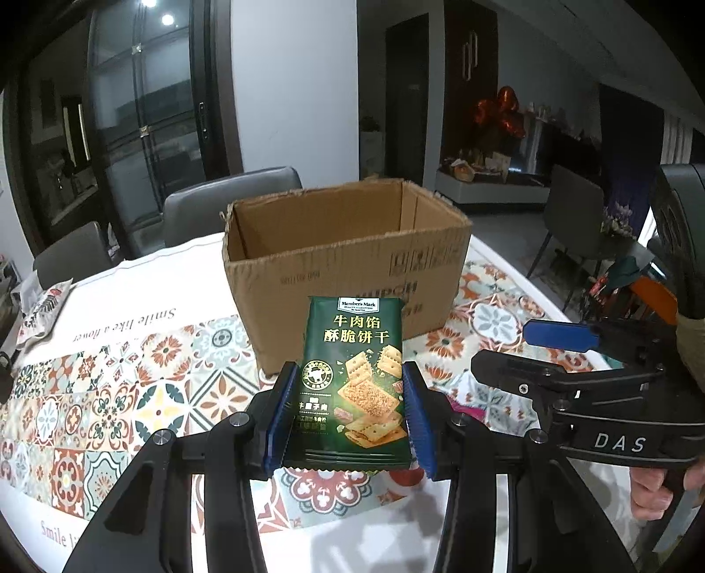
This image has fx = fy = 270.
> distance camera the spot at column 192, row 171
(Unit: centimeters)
It's 113.2 centimeters away.
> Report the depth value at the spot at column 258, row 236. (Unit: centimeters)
The camera is 32.8 centimeters from the spot at column 258, row 236.
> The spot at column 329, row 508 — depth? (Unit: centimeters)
It's roughly 18.4 centimeters from the lens.
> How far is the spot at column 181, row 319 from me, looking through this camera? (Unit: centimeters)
The camera is 36.3 centimeters from the spot at column 181, row 319.
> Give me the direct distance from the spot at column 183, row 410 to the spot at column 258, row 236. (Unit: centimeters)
I'd say 23.4 centimeters.
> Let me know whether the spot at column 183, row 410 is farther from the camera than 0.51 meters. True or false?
False
